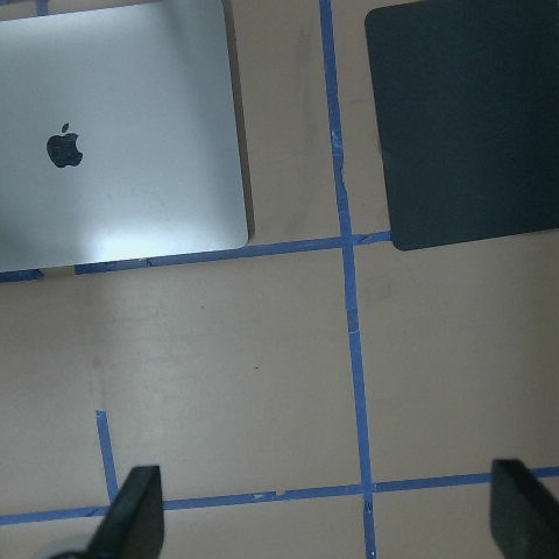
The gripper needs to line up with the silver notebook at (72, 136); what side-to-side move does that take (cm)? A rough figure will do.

20 cm to the left or so.

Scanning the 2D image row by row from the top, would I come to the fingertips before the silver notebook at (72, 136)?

No.

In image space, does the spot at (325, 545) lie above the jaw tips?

No.

